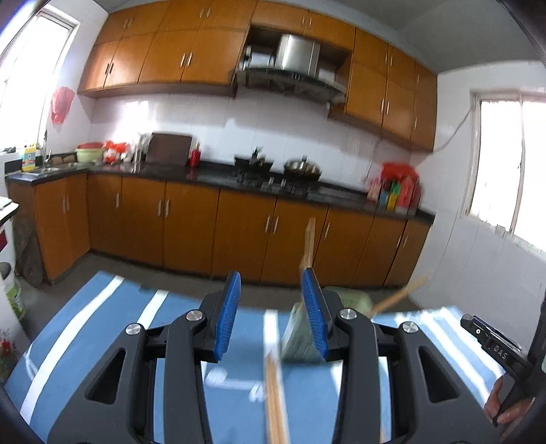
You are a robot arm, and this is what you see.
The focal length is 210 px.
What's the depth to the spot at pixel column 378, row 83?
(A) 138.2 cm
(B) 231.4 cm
A
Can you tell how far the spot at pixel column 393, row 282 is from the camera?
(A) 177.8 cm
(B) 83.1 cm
A
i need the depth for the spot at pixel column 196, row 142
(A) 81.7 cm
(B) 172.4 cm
B
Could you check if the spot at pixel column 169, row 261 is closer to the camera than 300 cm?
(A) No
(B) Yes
B
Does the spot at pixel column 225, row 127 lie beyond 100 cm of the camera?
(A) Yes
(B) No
A
